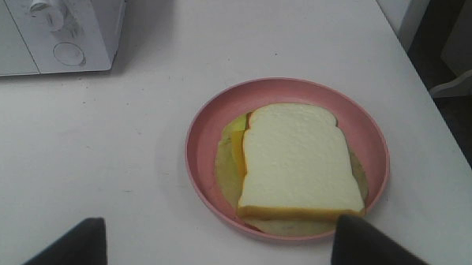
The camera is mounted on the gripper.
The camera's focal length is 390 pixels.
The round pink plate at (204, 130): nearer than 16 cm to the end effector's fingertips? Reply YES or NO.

NO

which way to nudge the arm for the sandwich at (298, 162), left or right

Right

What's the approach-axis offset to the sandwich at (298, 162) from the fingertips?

Roughly 23.8 cm

